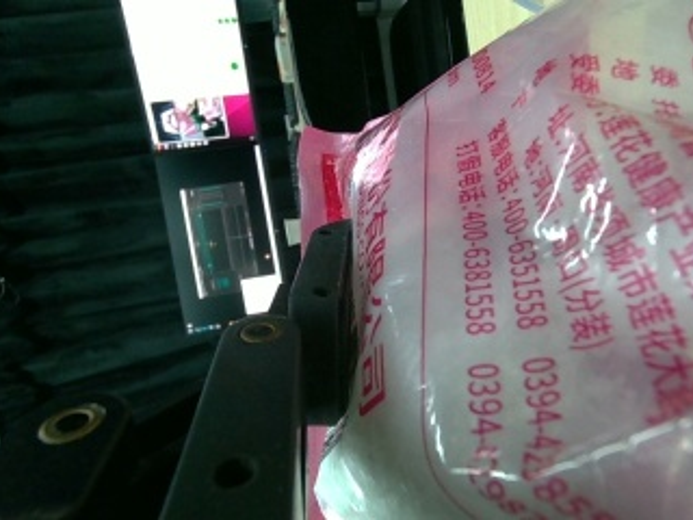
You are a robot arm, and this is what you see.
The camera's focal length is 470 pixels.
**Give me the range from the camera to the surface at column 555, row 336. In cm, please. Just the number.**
6.8

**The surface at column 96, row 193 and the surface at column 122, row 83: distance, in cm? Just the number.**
48.5

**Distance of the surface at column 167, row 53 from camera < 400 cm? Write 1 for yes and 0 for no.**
1

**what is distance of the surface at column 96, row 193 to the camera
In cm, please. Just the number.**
210.1

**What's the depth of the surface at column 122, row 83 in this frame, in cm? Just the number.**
207.5

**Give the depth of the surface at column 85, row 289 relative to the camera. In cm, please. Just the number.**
212.0

